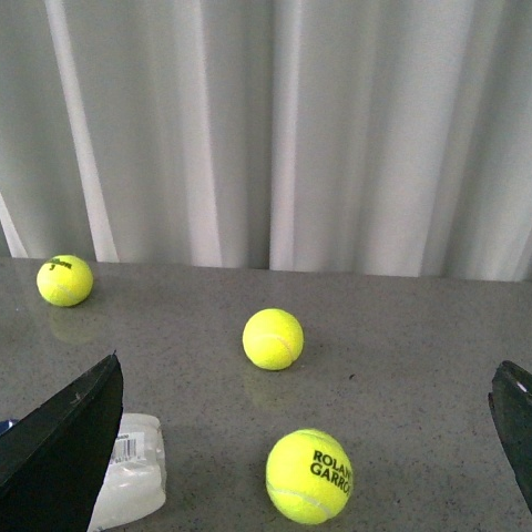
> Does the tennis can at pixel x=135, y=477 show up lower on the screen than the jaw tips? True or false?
True
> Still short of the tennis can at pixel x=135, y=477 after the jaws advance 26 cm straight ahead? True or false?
False
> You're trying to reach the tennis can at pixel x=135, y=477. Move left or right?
Left
